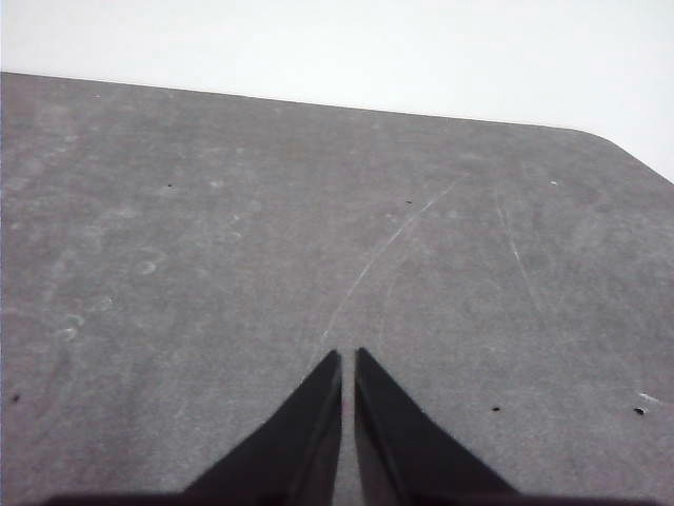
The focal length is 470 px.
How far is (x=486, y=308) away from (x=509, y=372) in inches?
2.35

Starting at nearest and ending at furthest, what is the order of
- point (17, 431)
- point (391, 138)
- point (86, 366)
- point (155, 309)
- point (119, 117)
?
point (17, 431) → point (86, 366) → point (155, 309) → point (119, 117) → point (391, 138)

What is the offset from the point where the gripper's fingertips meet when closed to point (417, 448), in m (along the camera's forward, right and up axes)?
(-0.046, 0.011, -0.002)

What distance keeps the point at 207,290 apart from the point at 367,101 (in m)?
0.452

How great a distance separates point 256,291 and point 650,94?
67.6 centimetres

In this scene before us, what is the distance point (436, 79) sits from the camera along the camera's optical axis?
66.9 cm

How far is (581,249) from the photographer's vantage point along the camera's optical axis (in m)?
0.434

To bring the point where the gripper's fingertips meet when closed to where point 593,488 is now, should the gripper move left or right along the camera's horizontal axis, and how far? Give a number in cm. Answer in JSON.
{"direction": "right", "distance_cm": 12.2}

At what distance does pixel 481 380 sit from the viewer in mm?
285

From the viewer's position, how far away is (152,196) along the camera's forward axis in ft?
1.335

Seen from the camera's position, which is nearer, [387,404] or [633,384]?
[387,404]

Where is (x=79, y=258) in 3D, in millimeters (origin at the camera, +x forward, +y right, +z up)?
(326, -182, -5)

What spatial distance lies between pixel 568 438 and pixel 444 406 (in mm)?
67

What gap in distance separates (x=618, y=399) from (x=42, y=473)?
12.08 inches

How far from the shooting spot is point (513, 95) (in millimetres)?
686

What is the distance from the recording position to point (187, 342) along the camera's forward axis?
27.8cm

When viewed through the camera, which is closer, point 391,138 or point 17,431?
point 17,431

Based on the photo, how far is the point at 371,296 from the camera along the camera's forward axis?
335 millimetres

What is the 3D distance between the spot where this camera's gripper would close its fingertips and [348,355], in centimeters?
16.6

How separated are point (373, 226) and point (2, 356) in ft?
0.905

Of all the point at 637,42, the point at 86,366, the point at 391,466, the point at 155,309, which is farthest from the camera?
the point at 637,42

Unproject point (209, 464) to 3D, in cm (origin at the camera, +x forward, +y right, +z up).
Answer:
(21.9, -6.2, -9.8)

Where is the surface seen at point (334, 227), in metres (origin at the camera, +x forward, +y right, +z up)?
(0.407, -0.009, 0.021)

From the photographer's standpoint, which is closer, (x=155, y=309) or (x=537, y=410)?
(x=537, y=410)

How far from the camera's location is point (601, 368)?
0.308 meters

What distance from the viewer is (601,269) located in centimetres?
41.0

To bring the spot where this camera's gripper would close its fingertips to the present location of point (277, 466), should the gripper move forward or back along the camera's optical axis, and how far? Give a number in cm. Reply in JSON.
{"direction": "back", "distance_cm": 5.0}
